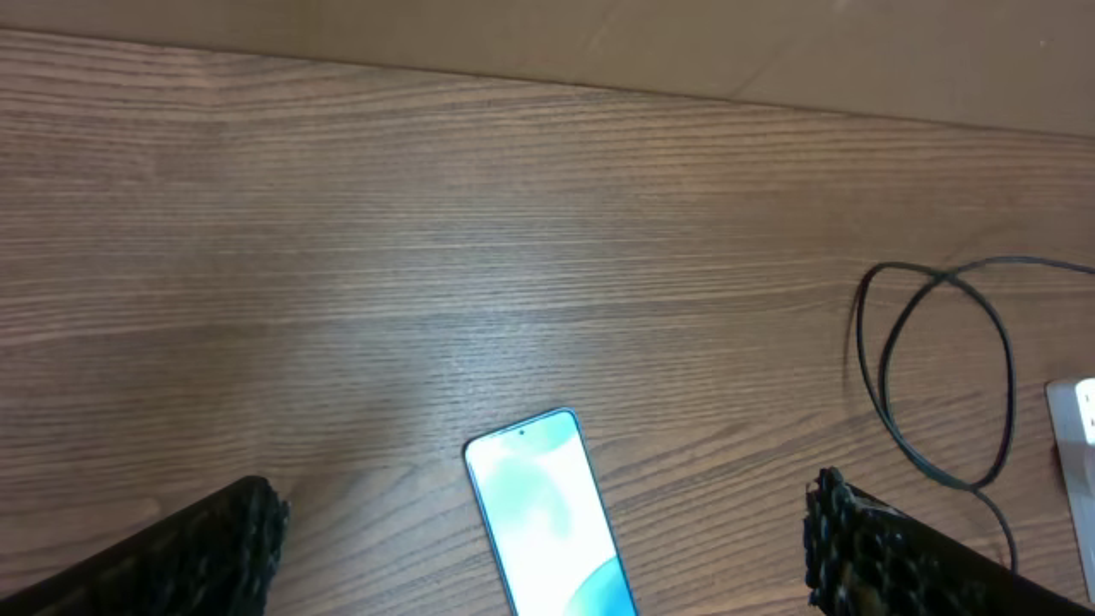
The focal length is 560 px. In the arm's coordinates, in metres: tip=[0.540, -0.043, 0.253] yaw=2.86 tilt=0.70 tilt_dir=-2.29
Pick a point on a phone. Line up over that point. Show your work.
Phone: pixel (553, 541)
Spot straight below the gripper: (399, 431)
Error right in the picture ~ 0.096 m
Error up in the picture ~ -0.067 m
Picture right, in the arm's axes = (cos(yaw), sin(yaw)) = (cos(2.86), sin(2.86)) = (-0.961, 0.278)
Picture up, in the arm's axes = (-sin(yaw), cos(yaw)) = (-0.278, -0.961)
Move = error right * picture right + error up * picture up = 0.096 * (-0.961, 0.278) + (-0.067) * (-0.278, -0.961) = (-0.074, 0.091) m
Target = tip + move = (0.540, -0.043) + (-0.074, 0.091) = (0.466, 0.048) m
Length of the move = sqrt((-0.074)**2 + 0.091**2) = 0.117 m
Lined up already (within 0.02 m)? 0.117 >= 0.02, so no
